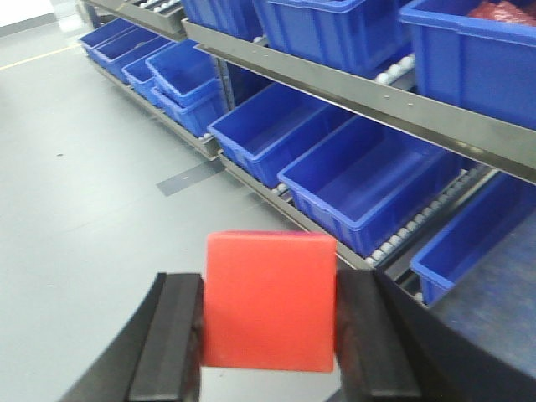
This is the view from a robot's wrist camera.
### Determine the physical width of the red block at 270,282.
About 3.4 centimetres.

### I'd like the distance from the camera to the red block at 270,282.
About 10.8 centimetres.

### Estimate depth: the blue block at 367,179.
About 134.7 centimetres.

